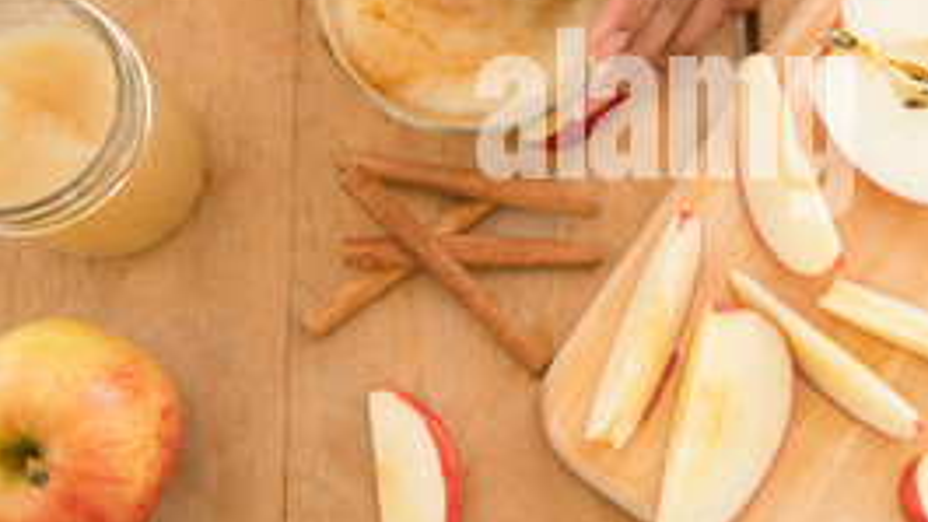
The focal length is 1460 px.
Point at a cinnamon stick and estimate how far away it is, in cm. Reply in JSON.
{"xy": [478, 183], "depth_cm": 43.5}
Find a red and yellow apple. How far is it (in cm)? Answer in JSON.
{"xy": [47, 450], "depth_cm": 39.1}
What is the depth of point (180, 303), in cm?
43.3
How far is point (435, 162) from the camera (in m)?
0.446
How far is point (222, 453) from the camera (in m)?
0.425
